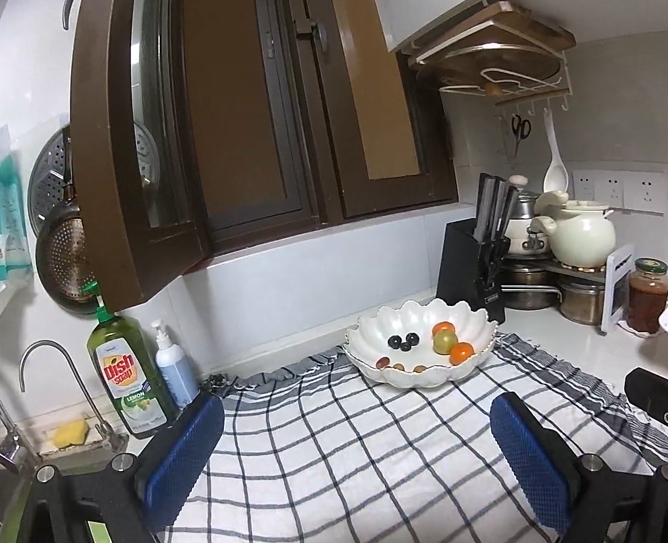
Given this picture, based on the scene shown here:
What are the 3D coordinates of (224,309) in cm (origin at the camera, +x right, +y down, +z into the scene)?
(-22.1, 7.3, 61.9)

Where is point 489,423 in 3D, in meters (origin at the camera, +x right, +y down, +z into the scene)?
(0.214, 0.209, 0.374)

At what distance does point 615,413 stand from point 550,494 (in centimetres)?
43.8

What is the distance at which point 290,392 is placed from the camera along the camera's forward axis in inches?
22.20

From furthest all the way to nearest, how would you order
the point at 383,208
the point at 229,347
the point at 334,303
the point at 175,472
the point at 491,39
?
the point at 383,208, the point at 334,303, the point at 229,347, the point at 491,39, the point at 175,472

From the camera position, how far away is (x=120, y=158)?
29.0 cm

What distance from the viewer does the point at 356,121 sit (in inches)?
28.59

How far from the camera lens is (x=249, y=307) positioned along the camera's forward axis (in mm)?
638

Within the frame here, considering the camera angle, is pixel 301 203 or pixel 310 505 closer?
pixel 310 505

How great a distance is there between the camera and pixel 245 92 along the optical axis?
0.703m

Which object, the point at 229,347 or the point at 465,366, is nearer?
the point at 465,366

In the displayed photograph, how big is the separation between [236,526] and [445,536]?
24.2 cm

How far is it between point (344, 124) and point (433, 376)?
588 mm

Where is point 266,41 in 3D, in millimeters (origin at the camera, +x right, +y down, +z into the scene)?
(-189, -615, 686)

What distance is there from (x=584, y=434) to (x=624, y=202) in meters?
0.560

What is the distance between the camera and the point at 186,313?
1.937 ft

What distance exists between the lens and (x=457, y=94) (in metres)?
0.753

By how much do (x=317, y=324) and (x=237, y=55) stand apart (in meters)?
0.714

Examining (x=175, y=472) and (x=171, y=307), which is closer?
(x=175, y=472)

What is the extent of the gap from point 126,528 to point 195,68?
2.912 ft

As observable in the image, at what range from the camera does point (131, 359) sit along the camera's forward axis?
0.457 metres

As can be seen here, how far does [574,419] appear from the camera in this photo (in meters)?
0.322

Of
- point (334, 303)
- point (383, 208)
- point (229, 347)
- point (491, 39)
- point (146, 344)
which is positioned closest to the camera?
point (491, 39)
